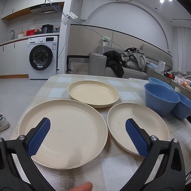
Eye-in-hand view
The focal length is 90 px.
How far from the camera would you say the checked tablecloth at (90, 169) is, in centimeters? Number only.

15.1

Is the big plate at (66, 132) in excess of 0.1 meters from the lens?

Yes

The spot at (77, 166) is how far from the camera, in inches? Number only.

4.8

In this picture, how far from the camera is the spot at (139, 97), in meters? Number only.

0.520

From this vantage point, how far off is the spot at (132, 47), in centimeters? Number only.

225.3

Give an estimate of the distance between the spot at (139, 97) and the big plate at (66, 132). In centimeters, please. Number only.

46.9

